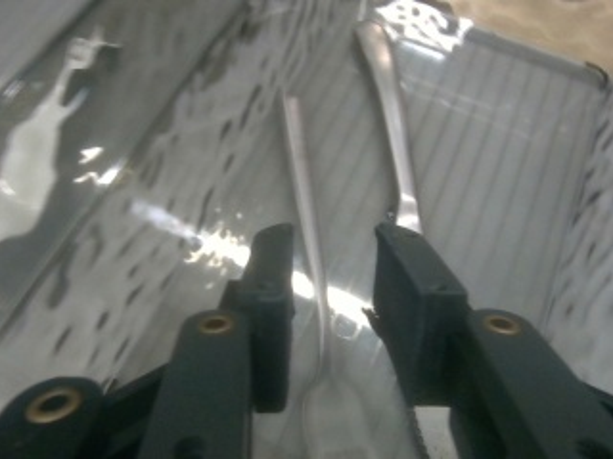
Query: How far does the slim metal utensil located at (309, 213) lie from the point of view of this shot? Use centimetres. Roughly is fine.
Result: I'd estimate 19 cm.
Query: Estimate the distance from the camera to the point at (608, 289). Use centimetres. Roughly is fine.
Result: About 15 cm.
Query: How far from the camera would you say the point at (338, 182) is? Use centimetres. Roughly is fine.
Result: The point at (338, 182) sits about 20 cm away.
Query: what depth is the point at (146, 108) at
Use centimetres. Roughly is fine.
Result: That's 18 cm.
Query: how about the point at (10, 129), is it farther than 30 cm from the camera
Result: No
